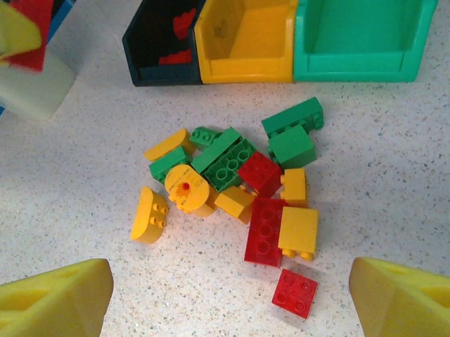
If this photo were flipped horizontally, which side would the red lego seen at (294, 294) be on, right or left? Left
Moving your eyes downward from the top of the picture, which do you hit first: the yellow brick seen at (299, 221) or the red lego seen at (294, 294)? The yellow brick
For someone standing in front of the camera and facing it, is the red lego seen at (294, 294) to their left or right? Left
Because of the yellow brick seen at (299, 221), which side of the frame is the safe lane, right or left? Left
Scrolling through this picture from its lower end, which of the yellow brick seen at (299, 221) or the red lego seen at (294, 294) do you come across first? The red lego
